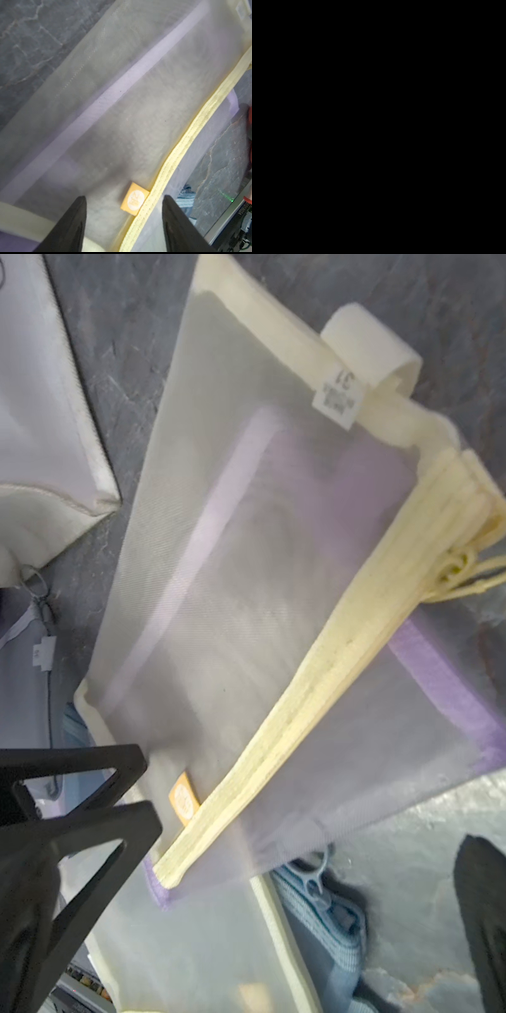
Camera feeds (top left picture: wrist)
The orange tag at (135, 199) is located 0.040m from the end effector's fingertips.
